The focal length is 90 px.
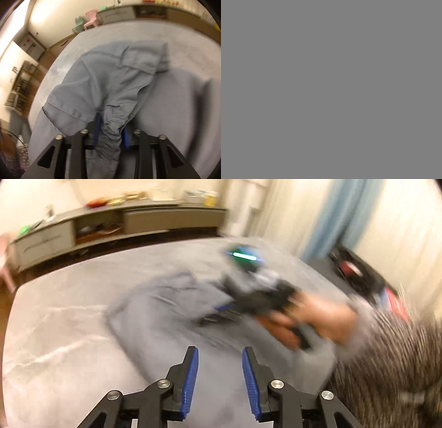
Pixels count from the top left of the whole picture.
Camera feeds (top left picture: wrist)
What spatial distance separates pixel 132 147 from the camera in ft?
0.207

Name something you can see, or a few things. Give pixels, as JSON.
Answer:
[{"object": "pink chair", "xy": [91, 19]}, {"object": "garment", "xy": [110, 85]}, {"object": "table", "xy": [179, 41]}]
